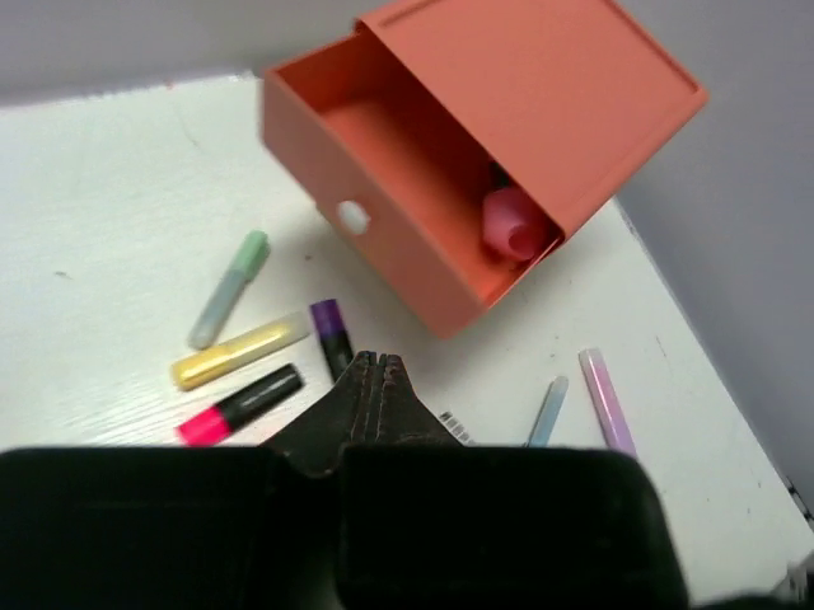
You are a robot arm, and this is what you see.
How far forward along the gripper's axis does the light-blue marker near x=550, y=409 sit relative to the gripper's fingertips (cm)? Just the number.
14.7

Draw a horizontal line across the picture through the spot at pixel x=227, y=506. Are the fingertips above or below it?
above

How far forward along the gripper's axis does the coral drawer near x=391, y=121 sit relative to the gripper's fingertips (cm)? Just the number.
25.3

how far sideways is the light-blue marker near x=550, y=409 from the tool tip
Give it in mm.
150 right

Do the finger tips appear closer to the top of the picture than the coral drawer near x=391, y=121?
nope

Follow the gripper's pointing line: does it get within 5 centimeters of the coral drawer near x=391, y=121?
nope

